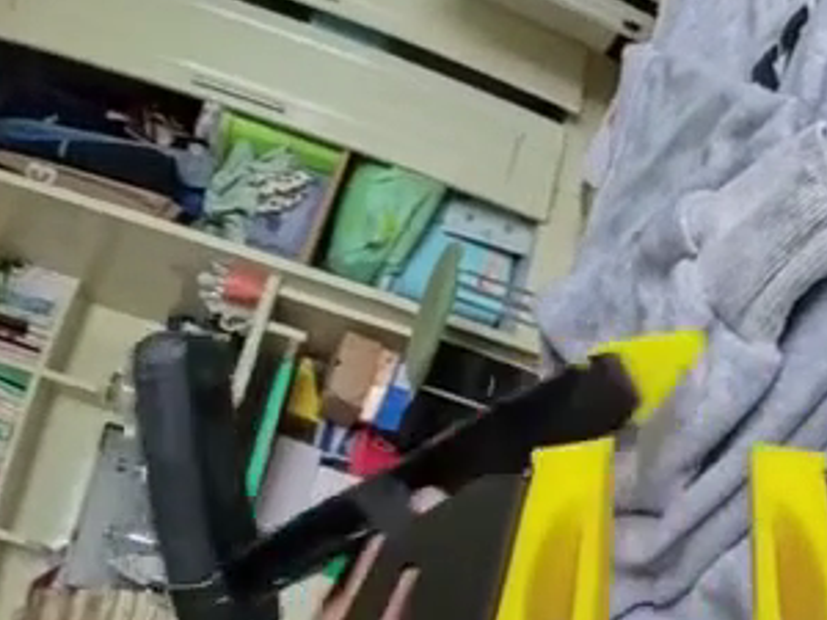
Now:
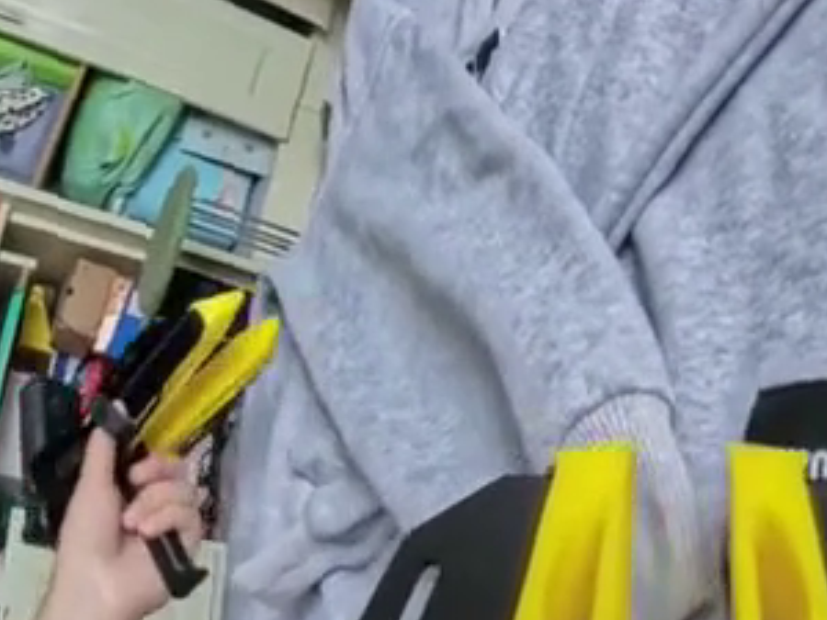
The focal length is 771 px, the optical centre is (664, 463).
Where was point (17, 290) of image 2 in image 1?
[286, 360]
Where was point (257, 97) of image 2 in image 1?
[516, 181]
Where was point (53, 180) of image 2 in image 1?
[321, 258]
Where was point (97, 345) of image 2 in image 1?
[364, 414]
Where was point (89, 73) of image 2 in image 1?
[352, 158]
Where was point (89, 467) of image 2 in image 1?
moved
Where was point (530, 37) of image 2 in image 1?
out of view
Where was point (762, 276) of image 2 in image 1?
out of view
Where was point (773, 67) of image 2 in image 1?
out of view
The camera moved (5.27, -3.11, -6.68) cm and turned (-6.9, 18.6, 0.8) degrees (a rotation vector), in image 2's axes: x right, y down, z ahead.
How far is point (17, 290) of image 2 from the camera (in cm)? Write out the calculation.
In image 1: (286, 360)
Lens distortion: too large to triangulate
Depth by eye ≈ 159.0 cm
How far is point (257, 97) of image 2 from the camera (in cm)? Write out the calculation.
In image 1: (516, 181)
Lens distortion: too large to triangulate
Depth by eye ≈ 202.1 cm
